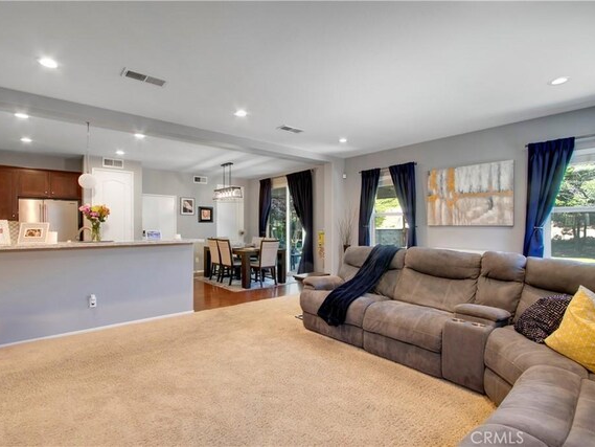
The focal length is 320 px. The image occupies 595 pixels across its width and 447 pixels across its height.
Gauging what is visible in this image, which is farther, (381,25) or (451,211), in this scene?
(451,211)

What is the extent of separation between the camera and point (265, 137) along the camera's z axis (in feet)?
17.3

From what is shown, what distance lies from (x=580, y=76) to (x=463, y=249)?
2.65m

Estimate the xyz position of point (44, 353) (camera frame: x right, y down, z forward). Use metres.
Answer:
(-2.48, 1.27, 3.15)

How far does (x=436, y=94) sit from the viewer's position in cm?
357

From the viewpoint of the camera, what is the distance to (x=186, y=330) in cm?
386

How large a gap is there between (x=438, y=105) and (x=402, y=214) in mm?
2500

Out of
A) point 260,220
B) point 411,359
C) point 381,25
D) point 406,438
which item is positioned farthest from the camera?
point 260,220

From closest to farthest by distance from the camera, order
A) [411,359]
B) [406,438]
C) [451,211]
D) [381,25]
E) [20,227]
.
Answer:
[406,438]
[381,25]
[411,359]
[20,227]
[451,211]

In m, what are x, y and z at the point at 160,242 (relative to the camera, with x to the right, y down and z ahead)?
(-1.85, 0.25, 4.34)

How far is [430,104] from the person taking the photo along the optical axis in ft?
12.6

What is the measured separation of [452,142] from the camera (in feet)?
17.2

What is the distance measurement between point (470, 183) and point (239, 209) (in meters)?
6.50

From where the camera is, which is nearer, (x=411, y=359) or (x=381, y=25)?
(x=381, y=25)

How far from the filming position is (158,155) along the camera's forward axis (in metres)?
6.58

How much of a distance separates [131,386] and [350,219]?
5105 millimetres

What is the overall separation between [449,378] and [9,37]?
4.27 metres

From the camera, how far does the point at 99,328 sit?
3902 millimetres

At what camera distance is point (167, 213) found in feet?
27.2

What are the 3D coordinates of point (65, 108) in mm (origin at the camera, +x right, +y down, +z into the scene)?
(-2626, -1301, 3629)

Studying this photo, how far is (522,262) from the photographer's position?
2950 mm

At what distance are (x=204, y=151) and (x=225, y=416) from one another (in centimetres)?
507

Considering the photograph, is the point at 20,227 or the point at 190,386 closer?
the point at 190,386
